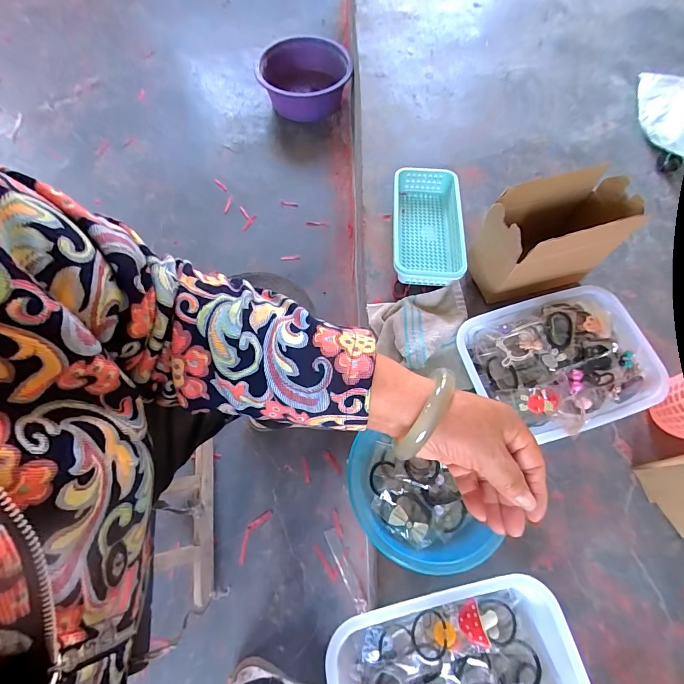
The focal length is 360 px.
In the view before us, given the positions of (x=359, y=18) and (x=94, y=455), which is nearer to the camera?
(x=94, y=455)

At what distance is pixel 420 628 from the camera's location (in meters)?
0.472

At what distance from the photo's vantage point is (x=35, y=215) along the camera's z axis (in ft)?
0.603

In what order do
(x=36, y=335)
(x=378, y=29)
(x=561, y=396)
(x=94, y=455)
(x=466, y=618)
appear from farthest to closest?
(x=378, y=29) > (x=561, y=396) > (x=466, y=618) > (x=94, y=455) > (x=36, y=335)

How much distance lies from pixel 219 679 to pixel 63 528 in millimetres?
642

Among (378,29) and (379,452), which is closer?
(379,452)

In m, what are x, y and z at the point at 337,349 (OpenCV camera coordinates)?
(-0.003, 0.005, 0.258)

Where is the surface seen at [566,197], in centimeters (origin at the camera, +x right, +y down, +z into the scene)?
(36.8, -23.7, 58.9)

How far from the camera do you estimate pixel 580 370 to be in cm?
53.6

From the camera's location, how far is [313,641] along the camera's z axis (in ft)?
2.063

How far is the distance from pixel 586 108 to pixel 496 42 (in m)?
0.315

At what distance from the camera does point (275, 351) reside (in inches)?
10.40

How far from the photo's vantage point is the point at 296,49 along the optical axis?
1.129 metres

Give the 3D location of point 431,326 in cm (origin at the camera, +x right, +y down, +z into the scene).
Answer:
(15.5, -2.7, 62.5)

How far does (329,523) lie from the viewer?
0.701 metres

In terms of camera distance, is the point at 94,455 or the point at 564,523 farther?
the point at 564,523

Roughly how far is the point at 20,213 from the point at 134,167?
118.3 cm

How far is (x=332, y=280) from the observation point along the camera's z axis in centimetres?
93.6

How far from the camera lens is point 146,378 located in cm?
27.2

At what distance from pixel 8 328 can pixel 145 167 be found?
1183mm

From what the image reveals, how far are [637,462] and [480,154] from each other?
688 millimetres

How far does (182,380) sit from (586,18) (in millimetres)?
1451

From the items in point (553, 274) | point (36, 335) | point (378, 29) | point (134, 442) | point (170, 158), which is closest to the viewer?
point (36, 335)
